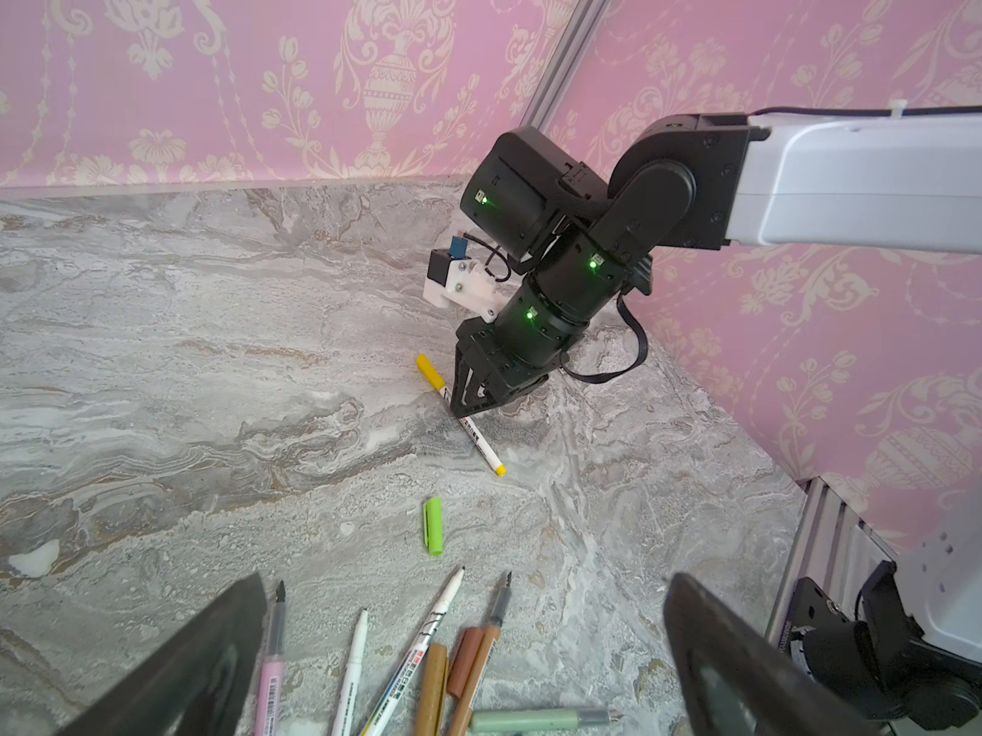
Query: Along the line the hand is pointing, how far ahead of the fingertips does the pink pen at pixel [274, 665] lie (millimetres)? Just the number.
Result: 85
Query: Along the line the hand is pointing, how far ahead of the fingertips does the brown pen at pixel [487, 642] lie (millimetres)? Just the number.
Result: 121
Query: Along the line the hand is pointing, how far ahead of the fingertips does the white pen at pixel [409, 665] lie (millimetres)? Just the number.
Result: 100
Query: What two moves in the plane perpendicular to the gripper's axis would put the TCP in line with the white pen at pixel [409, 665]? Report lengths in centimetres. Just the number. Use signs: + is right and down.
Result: (-3.4, 20.5)
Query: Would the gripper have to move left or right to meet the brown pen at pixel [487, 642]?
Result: right
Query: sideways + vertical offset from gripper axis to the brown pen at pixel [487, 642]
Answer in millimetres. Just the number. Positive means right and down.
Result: (19, 218)
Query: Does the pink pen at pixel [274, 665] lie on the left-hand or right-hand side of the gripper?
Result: left
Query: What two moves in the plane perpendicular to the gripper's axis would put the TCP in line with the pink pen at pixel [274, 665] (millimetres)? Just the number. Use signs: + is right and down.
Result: (-112, 176)
